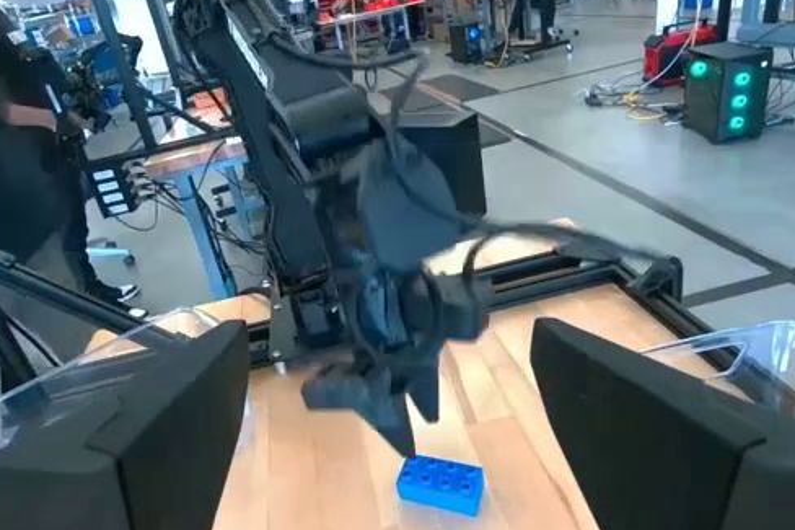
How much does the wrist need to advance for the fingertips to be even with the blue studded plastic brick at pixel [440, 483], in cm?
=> 23.4 cm
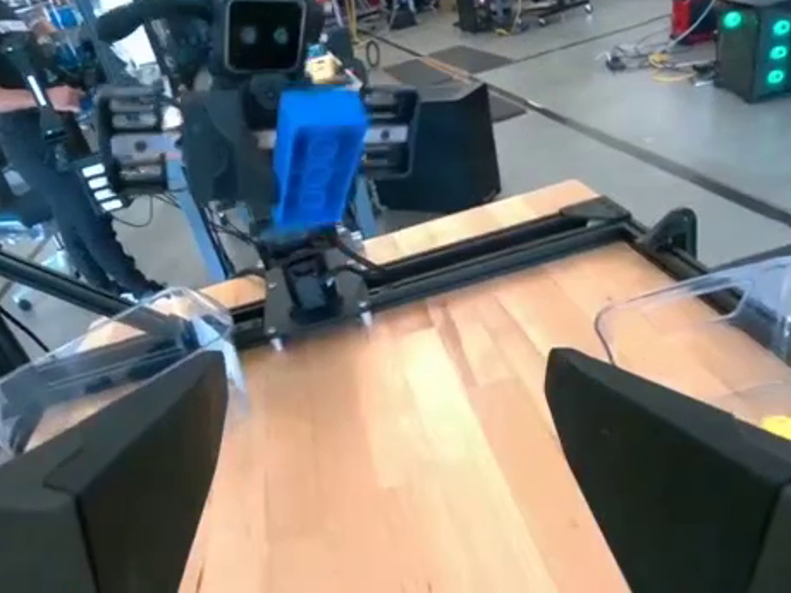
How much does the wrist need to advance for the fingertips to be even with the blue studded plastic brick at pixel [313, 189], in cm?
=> 15.4 cm
